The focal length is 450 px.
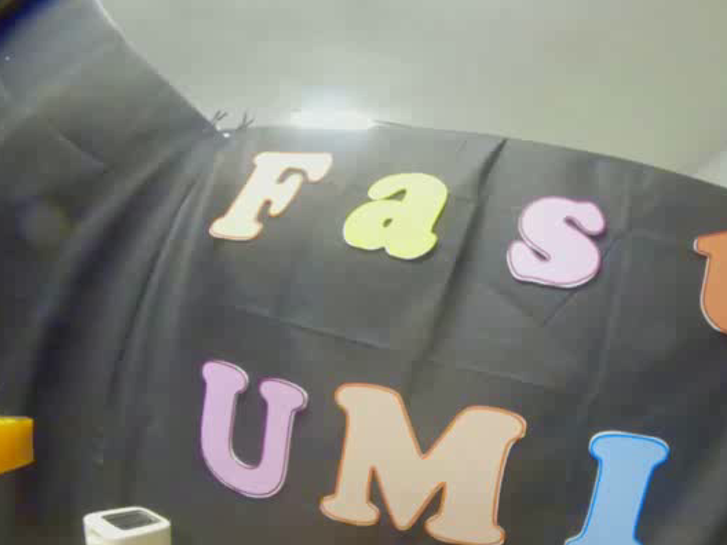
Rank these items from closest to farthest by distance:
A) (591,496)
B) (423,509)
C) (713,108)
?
(591,496) → (423,509) → (713,108)

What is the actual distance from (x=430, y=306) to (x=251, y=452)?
19.93 inches

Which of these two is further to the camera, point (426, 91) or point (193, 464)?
point (426, 91)

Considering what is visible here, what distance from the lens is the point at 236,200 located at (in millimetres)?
1098

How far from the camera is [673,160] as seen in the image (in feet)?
6.223

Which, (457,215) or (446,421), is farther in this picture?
(457,215)

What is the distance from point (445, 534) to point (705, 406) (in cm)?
58.3

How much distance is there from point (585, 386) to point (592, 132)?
1833 mm

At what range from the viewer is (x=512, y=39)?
62.70 inches

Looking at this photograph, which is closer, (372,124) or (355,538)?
(355,538)

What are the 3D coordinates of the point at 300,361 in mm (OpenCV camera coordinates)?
(-133, 194, 887)

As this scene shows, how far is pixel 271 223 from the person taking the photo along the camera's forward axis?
1017mm

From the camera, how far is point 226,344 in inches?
36.69

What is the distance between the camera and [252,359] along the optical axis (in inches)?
35.78

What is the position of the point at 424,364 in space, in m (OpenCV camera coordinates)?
(0.113, 0.193, 0.804)

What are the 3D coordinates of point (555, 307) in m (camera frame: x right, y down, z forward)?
(0.357, 0.070, 0.767)

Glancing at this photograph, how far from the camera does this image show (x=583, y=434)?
0.660 metres

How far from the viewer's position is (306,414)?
0.846 meters

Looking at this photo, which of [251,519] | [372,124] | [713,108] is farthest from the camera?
[713,108]

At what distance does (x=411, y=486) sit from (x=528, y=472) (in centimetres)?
22.4

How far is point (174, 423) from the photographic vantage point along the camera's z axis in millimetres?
896

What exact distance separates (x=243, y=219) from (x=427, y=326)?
56.0 cm

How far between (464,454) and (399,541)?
24.5cm
